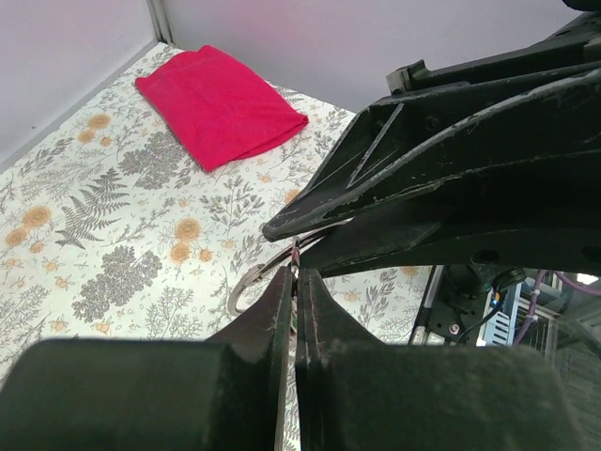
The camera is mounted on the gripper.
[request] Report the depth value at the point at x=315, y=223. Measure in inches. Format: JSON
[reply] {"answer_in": 5.5}
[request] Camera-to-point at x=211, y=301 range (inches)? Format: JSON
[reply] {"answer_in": 20.2}
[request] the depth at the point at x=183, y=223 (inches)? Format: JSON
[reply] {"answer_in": 22.6}
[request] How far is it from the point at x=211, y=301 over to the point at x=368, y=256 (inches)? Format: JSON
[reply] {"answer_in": 16.1}
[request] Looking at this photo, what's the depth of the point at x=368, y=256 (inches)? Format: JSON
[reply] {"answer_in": 5.7}
